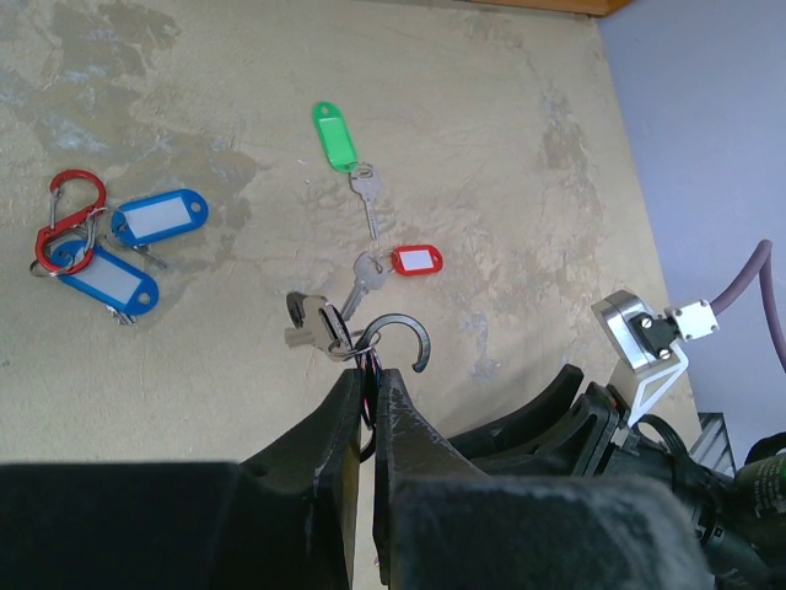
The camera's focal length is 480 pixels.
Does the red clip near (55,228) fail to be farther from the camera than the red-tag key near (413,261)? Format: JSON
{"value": "yes"}
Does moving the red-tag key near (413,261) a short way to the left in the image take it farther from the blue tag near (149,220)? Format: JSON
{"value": "no"}
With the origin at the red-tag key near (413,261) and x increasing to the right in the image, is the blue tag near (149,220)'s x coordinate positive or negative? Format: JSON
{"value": "negative"}
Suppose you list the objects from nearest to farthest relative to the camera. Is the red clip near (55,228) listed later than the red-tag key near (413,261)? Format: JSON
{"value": "no"}
